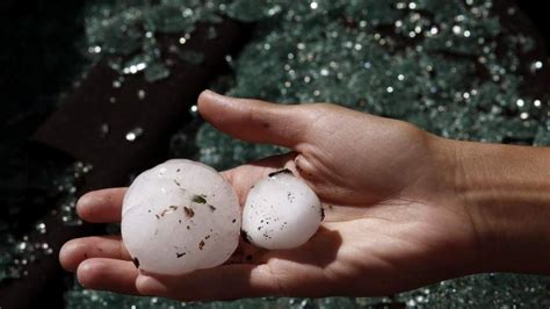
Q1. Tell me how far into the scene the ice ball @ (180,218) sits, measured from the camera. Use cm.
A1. 50.6 cm.

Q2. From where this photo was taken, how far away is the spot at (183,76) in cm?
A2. 68.3 cm.

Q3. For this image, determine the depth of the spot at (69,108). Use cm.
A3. 67.3 cm.

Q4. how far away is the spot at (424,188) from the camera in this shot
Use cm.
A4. 52.4 cm.

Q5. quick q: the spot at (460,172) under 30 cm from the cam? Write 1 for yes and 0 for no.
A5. 0

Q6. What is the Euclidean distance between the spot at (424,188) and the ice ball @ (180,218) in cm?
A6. 11.1 cm.

